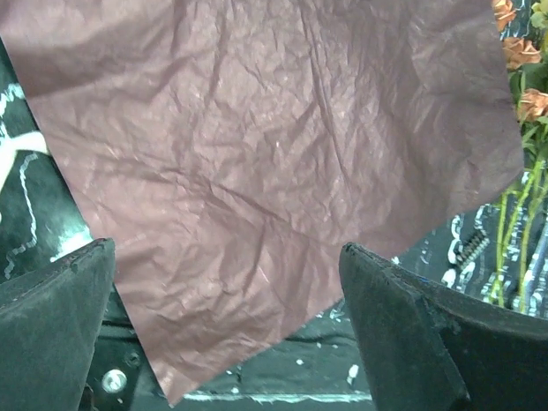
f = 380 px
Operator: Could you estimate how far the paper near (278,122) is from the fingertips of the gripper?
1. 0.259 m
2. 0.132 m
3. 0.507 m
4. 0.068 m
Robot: 1. 0.259 m
